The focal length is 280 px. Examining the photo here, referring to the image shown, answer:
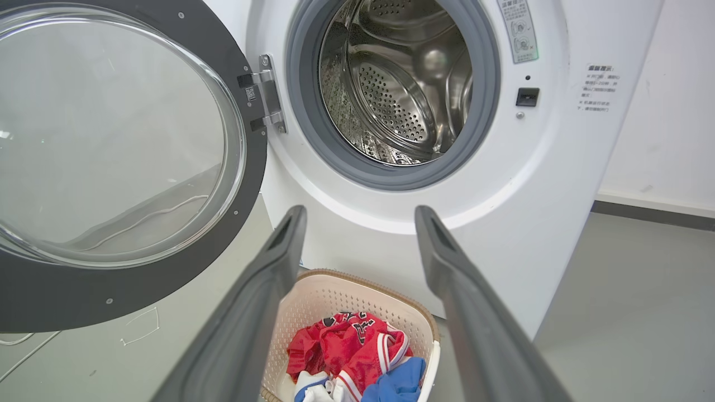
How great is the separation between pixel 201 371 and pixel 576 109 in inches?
15.33

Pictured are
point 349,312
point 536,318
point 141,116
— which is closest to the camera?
point 141,116

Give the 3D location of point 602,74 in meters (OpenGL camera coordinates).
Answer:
(0.255, 0.126, -0.272)

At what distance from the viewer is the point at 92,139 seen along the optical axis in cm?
36.2

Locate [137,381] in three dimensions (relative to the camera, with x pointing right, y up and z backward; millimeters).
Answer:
(-461, -391, -562)

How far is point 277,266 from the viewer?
84 millimetres

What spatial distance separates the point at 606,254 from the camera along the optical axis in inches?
28.47

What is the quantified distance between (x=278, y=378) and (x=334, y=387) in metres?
0.15

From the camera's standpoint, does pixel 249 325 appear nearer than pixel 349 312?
Yes

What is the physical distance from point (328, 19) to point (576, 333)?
773mm

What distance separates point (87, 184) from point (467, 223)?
21.95 inches

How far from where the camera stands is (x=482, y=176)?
406 millimetres

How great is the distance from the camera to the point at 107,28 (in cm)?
33.8

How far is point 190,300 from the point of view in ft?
2.45

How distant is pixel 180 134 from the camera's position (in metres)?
0.43

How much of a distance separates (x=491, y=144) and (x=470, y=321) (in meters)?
0.37

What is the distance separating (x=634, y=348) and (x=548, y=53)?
0.61 meters

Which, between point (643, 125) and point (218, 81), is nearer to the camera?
point (218, 81)

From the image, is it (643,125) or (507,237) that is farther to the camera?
(643,125)

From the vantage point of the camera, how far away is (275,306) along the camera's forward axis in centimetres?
8.0

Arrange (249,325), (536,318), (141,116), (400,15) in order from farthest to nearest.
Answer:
1. (400,15)
2. (536,318)
3. (141,116)
4. (249,325)

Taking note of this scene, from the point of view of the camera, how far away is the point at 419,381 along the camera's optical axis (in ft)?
1.30

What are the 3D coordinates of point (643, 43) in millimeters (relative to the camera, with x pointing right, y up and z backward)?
(274, 146, -245)
